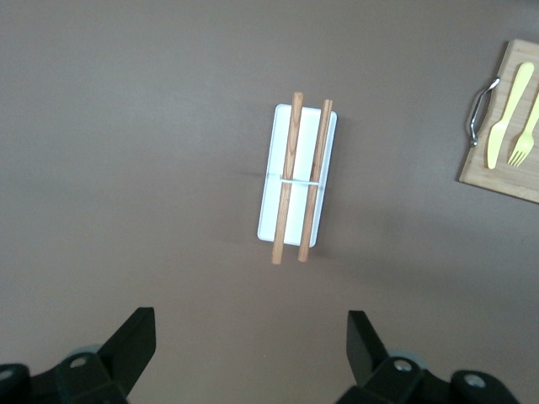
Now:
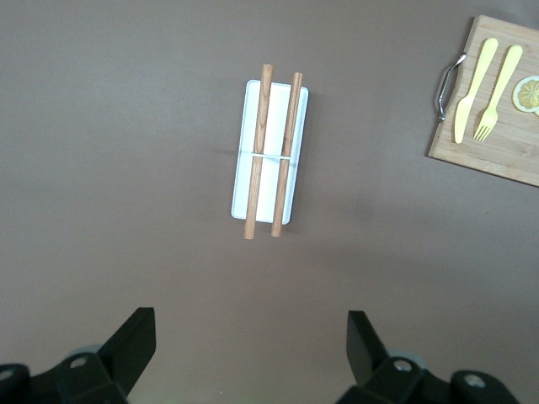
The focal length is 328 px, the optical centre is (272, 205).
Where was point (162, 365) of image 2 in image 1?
[184, 385]
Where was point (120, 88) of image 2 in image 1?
[153, 112]
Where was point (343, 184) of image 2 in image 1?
[370, 208]
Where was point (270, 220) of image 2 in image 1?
[297, 243]
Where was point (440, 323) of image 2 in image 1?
[471, 354]
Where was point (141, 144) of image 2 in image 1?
[171, 166]
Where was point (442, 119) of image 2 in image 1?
[474, 143]
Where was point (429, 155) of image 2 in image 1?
[460, 180]
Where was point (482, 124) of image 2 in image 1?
[517, 149]
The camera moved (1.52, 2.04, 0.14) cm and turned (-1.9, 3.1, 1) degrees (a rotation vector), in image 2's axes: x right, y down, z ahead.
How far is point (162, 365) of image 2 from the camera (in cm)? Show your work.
Same point in image 1: (184, 385)
Lens distortion: small
With the camera's turn undone = (184, 385) rotated by (1.9, -3.1, -1) degrees = (169, 375)
Shift in y = 375 - 365 = 10 px
Pixels from centre = 375 - 205 = 170 px
Depth = (focal length * move down - pixels from centre * move ahead) / shift = (328 * 2.04 - 170 * 0.14) / 10 = (669.12 - 23.8) / 10 = 645.32 / 10 = 64.5 cm
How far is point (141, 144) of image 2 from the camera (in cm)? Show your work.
Same point in image 1: (171, 166)
Lens distortion: small
With the camera's turn undone = (171, 166) rotated by (1.9, -3.1, -1) degrees = (150, 156)
Shift in y = 156 - 144 = 12 px
Pixels from centre = 156 - 205 = -49 px
Depth = (focal length * move down - pixels from centre * move ahead) / shift = (328 * 2.04 - (-49) * 0.14) / 12 = (669.12 - (-6.86)) / 12 = 675.98 / 12 = 56.3 cm
